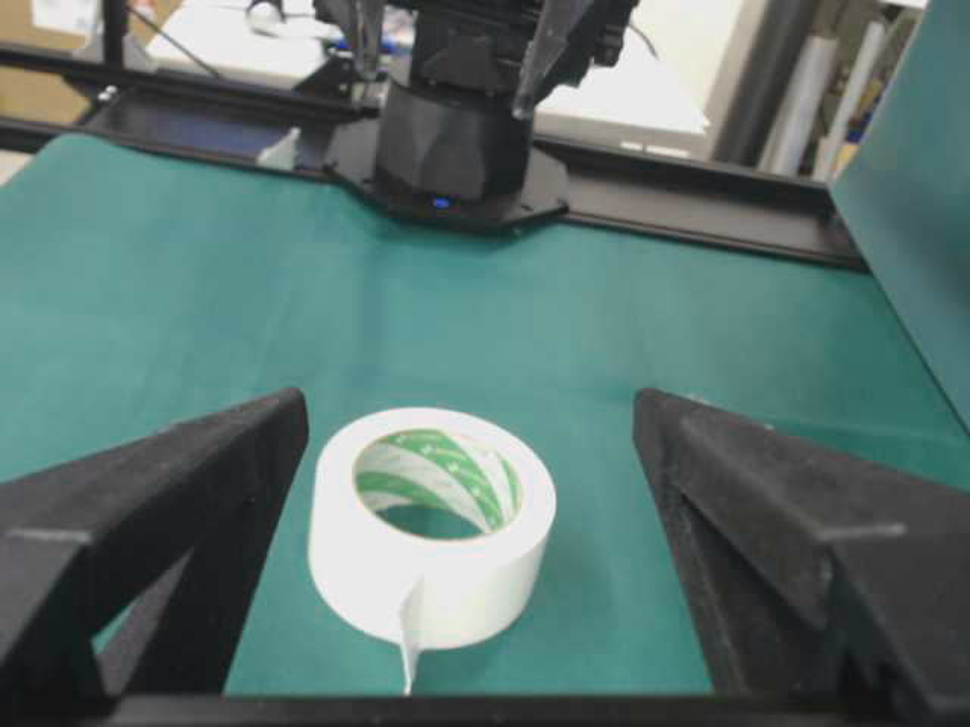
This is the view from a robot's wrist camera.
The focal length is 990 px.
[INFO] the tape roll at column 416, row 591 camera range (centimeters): 44.9
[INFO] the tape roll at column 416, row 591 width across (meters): 0.132
